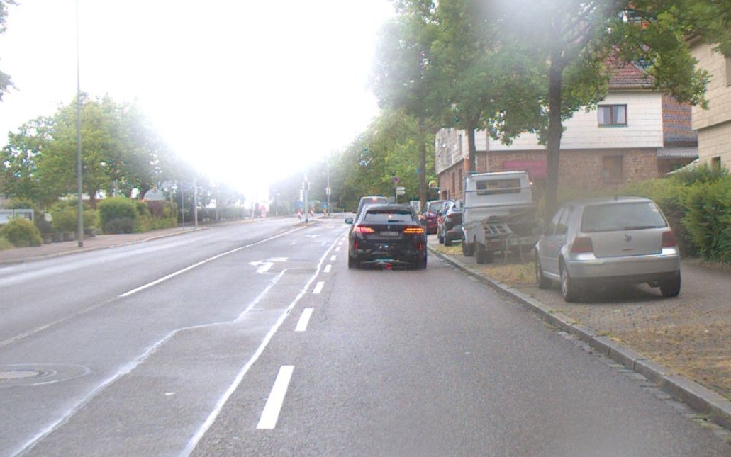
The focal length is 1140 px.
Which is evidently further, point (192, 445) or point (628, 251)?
point (628, 251)

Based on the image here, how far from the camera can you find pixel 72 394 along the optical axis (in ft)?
30.4

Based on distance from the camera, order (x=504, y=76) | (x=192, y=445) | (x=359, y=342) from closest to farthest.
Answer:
1. (x=192, y=445)
2. (x=359, y=342)
3. (x=504, y=76)

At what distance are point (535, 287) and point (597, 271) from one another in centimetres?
309

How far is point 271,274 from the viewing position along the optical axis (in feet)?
83.5

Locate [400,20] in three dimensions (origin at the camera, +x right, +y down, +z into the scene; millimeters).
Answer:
(1071, -6146, 35245)

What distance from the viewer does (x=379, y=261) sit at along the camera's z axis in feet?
88.4

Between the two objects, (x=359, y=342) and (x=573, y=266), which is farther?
(x=573, y=266)

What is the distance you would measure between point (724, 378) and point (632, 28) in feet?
39.3

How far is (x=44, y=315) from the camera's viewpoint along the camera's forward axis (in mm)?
16370

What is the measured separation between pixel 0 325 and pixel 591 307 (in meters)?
7.93

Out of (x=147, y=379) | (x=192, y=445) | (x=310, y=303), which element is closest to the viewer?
(x=192, y=445)

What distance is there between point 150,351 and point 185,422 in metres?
4.35

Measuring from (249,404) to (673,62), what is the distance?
17.5 m

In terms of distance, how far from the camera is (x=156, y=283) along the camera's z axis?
2280 cm

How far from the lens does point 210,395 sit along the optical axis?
923 centimetres

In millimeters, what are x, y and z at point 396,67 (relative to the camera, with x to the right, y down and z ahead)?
(914, -4442, 33018)

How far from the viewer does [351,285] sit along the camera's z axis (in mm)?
21934

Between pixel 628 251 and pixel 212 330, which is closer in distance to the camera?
pixel 212 330

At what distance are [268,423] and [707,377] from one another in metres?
3.79

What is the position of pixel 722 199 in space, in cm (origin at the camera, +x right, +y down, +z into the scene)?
(640, -49, 2022)

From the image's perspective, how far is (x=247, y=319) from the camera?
1548cm

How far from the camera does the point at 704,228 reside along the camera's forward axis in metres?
22.3
